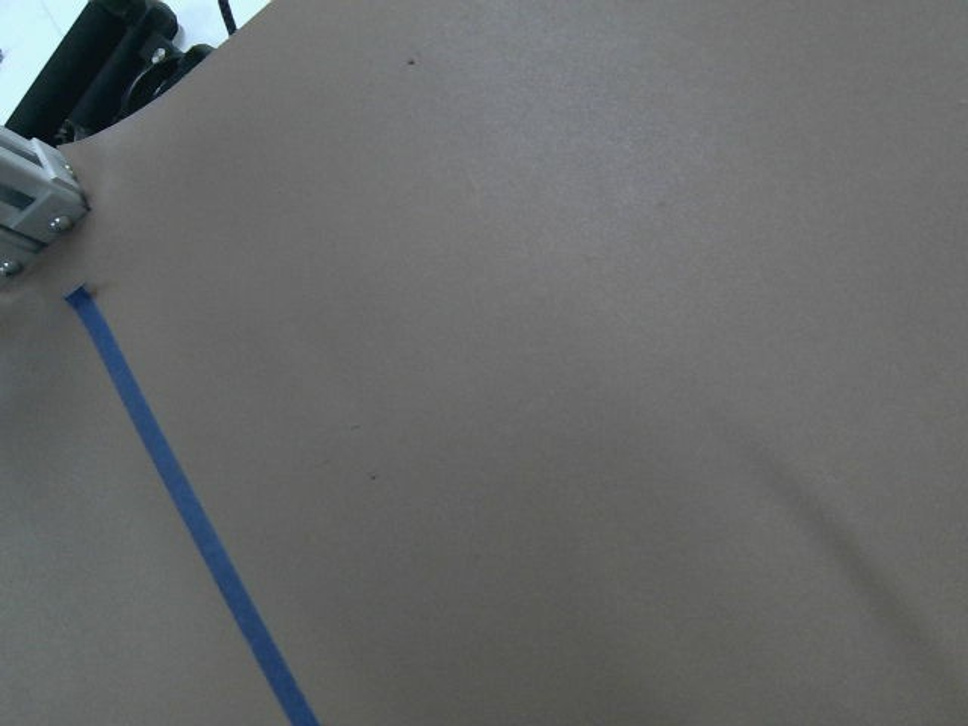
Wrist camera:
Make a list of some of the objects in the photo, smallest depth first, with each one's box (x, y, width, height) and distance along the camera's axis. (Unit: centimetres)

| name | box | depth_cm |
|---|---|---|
| blue tape strip | [65, 287, 254, 439] | 27.6 |
| silver metal bracket | [0, 127, 89, 159] | 30.7 |

